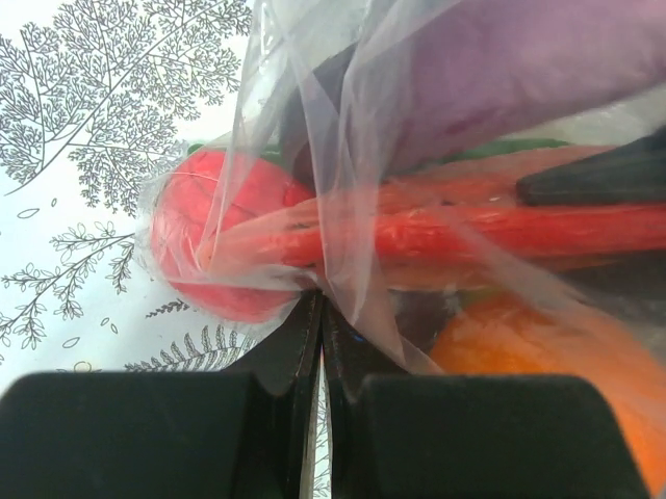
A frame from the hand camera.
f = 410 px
**If you measured straight from point column 554, row 350 to point column 77, row 308 with a ruler, what would you get, in m? Tell me briefly.**
Measured point to point, point column 554, row 350 and point column 77, row 308 are 0.195 meters apart.

**Let me know the depth of point column 249, row 42. (Unit: m) Tell me briefly.**
From where the picture was taken, point column 249, row 42 is about 0.182 meters away.

**Give me the depth of point column 36, row 75. (Unit: m) Tell me briefly.**
In camera coordinates, point column 36, row 75 has a depth of 0.166 meters.

**Report the depth value at point column 256, row 460. (Unit: m) Tell me briefly.**
The z-distance from the camera to point column 256, row 460 is 0.039 meters.

